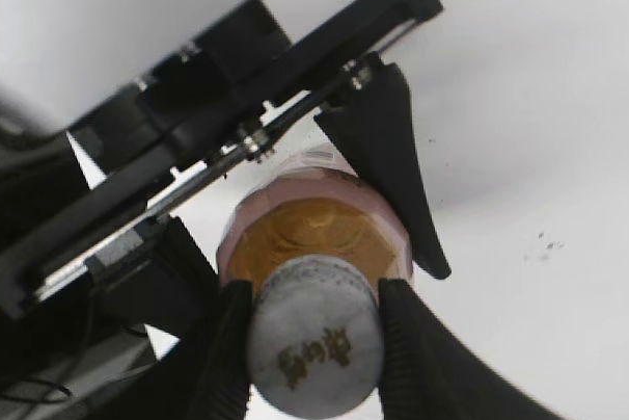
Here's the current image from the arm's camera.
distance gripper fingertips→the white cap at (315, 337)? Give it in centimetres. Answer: 2.2
